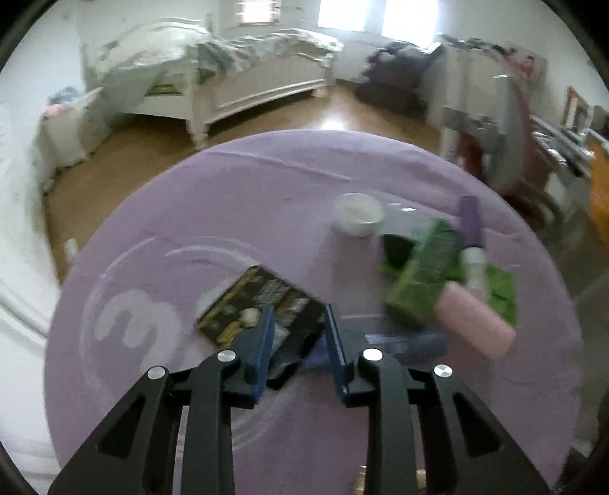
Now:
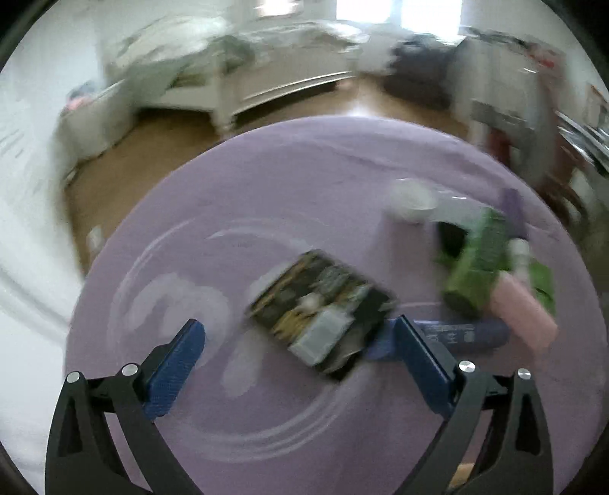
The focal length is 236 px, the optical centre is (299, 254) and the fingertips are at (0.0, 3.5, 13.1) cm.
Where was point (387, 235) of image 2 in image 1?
[332, 249]
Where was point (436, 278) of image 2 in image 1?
[379, 291]
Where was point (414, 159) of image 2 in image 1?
[370, 171]
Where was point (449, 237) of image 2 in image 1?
[393, 250]
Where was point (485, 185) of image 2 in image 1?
[444, 194]
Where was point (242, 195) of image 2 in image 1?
[197, 214]
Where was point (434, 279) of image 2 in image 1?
[378, 291]
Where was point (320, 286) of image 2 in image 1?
[262, 299]
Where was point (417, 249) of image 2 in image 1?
[362, 263]
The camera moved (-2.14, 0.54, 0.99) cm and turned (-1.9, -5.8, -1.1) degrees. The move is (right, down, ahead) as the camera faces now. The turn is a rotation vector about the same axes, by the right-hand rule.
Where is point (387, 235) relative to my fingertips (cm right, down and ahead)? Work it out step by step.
In image 1: (332, 249)
Lens distortion: too large to triangulate
Depth ≈ 16.2 cm
Right of the camera ≈ 6.4 cm
Down from the camera ≈ -1.4 cm
From the fingertips = (right, down, depth) - fingertips = (6.4, -1.4, 16.2) - (0.0, 3.5, 13.1) = (6.4, -4.9, 3.1) cm
Between the fingers? no
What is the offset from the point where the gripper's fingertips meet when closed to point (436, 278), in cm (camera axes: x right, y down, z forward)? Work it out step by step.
In image 1: (379, 291)
Lens distortion: too large to triangulate
Depth ≈ 14.2 cm
Right of the camera ≈ 9.4 cm
Down from the camera ≈ 1.7 cm
From the fingertips = (right, down, depth) - fingertips = (9.4, 1.7, 14.2) - (0.0, 3.5, 13.1) = (9.4, -1.8, 1.1) cm
Between the fingers? no
